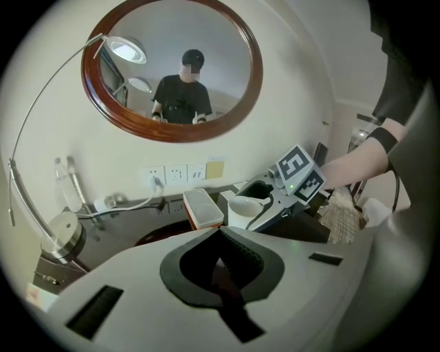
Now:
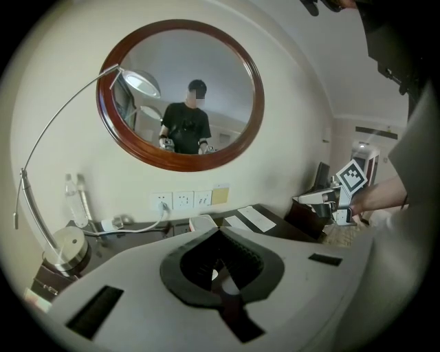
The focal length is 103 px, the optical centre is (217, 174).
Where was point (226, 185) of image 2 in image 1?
[221, 158]
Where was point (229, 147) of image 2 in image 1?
[225, 117]
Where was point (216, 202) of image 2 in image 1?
[211, 176]
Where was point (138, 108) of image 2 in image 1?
[126, 82]
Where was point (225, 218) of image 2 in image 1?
[221, 193]
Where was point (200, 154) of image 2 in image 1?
[193, 123]
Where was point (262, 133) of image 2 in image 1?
[259, 105]
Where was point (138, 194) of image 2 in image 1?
[129, 170]
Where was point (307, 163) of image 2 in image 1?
[306, 143]
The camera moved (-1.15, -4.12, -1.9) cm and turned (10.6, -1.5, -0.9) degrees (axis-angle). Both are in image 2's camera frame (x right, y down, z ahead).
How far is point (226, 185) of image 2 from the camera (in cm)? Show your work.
In image 1: (221, 158)
Lens distortion: small
Corrected for the turn = (221, 158) rotated by (-10.6, 1.5, 0.9) degrees = (224, 177)
Parallax in y = 177 − 185 = -8 px, too small to triangulate
Depth ≈ 55.1 cm
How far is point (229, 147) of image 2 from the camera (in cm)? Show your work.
In image 1: (225, 117)
Lens distortion: small
Corrected for the turn = (225, 117) rotated by (-10.6, 1.5, 0.9) degrees = (228, 140)
Parallax in y = 140 − 147 = -7 px, too small to triangulate
Depth ≈ 48.2 cm
